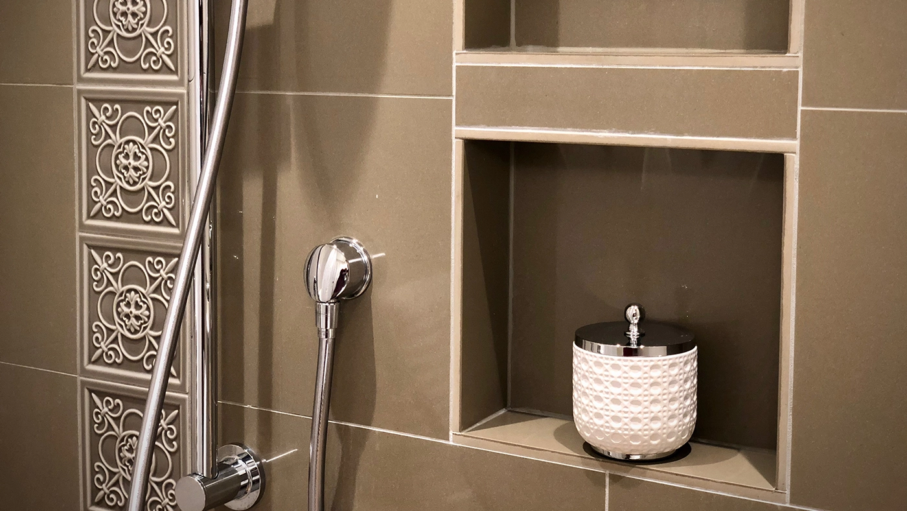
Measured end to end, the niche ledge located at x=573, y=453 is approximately 30 cm.
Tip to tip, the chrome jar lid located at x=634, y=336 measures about 10 cm.
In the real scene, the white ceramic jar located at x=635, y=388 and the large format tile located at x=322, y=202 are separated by 35 cm, point to point.
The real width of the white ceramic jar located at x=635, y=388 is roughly 10 cm.
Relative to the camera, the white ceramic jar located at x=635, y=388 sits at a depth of 127 cm.
